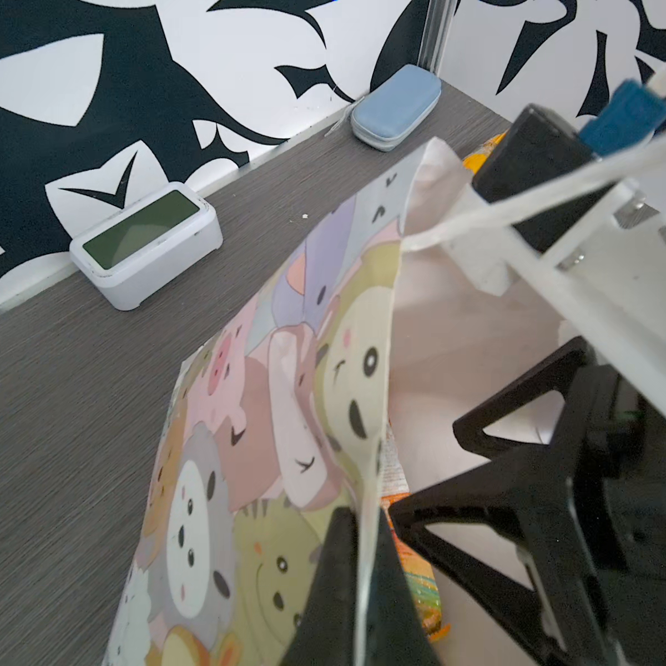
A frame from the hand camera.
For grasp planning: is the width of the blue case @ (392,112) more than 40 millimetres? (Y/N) Y
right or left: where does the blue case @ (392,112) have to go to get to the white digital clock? left
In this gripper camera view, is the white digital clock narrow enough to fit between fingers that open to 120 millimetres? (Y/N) Y
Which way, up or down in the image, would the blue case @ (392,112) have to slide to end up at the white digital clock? down
